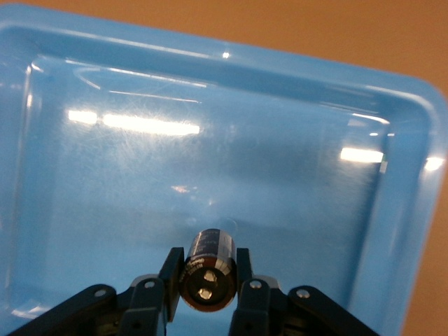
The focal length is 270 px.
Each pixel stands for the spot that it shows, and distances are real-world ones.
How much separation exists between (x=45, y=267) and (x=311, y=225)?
8.58 inches

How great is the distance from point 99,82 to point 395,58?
8.86 inches

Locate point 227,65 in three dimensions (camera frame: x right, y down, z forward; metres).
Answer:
(0.001, -0.071, 0.182)

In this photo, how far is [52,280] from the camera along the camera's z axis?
22.1cm

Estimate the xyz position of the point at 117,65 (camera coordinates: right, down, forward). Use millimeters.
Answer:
(-81, -79, 201)

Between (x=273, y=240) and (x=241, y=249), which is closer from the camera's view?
(x=241, y=249)

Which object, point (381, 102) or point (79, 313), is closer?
point (79, 313)

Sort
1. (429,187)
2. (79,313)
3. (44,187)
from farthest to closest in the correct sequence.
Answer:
1. (44,187)
2. (429,187)
3. (79,313)

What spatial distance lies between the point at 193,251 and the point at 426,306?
0.699 feet

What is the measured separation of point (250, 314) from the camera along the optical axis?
0.091 m

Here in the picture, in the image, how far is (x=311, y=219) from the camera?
21.6cm

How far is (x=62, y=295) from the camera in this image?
222 millimetres

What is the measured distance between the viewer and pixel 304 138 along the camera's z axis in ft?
0.686

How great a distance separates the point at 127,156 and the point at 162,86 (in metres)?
0.060

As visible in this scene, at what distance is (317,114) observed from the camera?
0.207m

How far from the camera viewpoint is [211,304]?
0.133 metres

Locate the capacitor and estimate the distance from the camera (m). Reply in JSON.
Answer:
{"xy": [209, 270], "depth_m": 0.131}

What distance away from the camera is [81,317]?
0.096 metres
